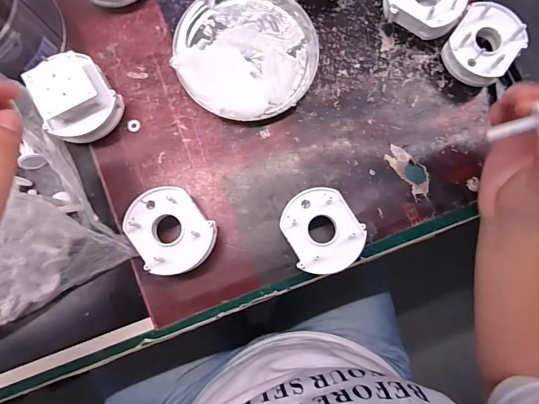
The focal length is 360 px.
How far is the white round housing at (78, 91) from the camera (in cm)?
30.7
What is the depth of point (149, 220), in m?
0.294
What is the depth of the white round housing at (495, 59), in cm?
33.4
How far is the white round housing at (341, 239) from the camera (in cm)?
31.3
